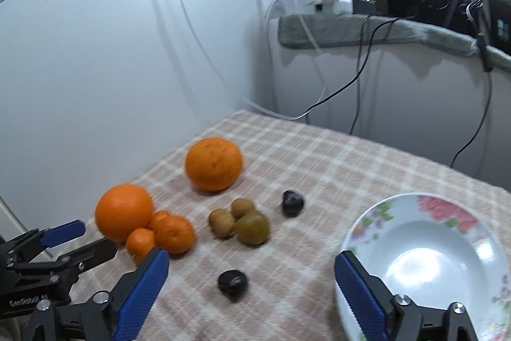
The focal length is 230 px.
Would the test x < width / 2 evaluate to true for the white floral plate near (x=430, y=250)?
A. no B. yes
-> A.
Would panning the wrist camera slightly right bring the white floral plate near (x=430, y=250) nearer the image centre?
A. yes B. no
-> A.
